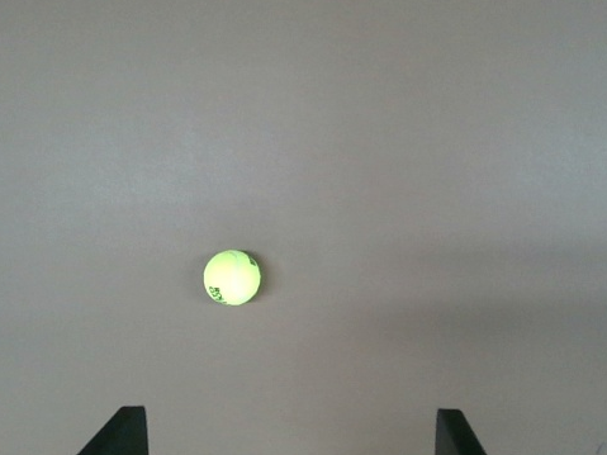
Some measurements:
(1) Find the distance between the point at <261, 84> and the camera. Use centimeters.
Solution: 63
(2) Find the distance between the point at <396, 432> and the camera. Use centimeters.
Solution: 64
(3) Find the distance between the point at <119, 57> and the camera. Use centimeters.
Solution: 63
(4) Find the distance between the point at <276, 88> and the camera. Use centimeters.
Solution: 63
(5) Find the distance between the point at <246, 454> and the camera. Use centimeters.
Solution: 65
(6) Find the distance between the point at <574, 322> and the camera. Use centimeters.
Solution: 63
